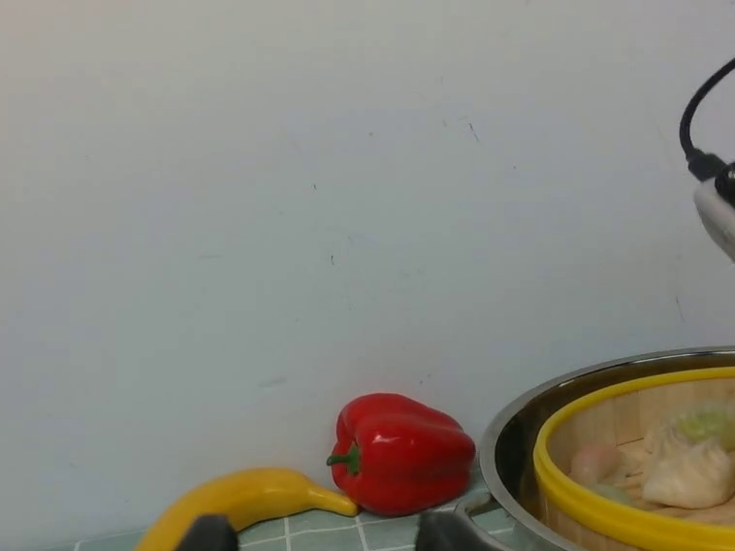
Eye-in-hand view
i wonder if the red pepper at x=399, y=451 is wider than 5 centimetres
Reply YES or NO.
YES
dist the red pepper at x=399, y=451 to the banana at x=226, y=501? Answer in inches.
Around 5.0 inches, point to point.
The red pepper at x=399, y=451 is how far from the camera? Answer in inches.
Around 22.4 inches.
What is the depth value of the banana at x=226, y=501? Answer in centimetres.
Around 60.5 centimetres.
